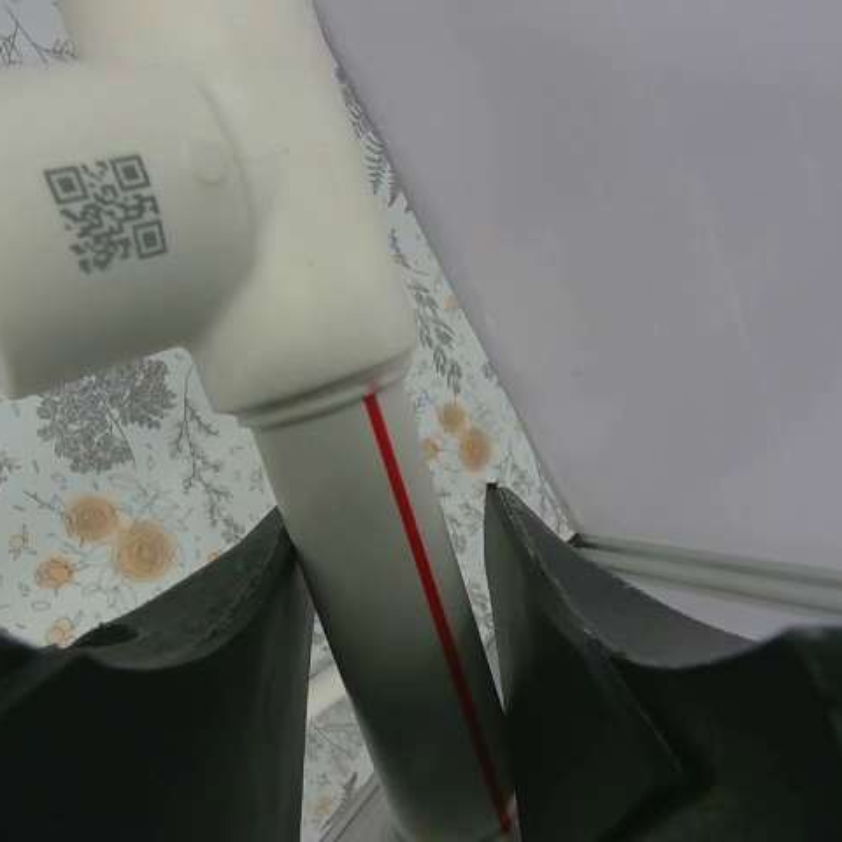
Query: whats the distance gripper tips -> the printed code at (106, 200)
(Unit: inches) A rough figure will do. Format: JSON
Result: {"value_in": 4}
